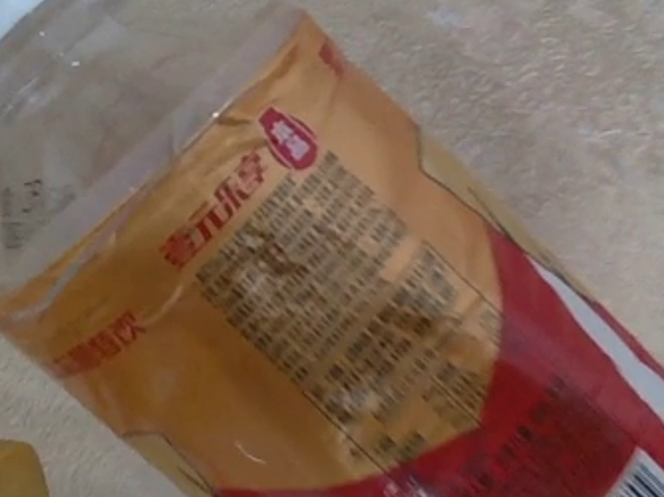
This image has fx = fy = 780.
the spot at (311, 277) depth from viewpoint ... 9cm.
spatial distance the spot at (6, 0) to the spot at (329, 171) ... 4cm.
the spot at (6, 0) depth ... 9cm.
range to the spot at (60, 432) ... 13cm.
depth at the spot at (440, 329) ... 9cm.
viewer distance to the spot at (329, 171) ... 9cm.
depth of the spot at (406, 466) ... 9cm.
